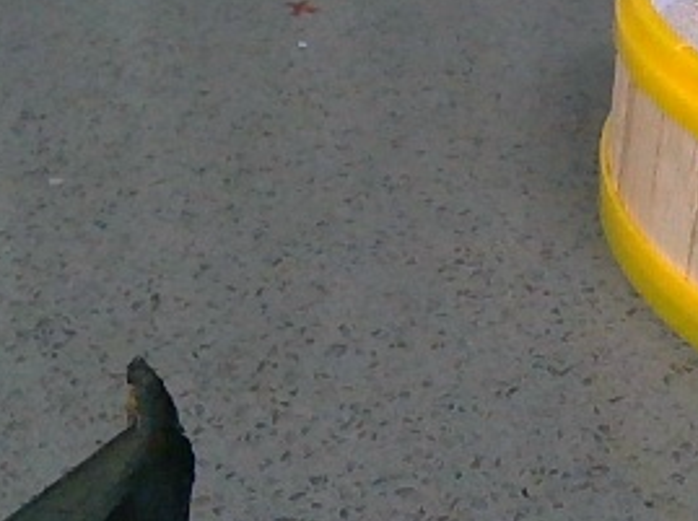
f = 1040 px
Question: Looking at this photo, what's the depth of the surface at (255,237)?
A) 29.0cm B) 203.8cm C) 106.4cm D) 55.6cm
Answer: A) 29.0cm

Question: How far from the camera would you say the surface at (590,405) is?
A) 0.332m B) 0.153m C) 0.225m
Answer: C) 0.225m

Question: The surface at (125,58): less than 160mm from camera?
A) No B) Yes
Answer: A) No

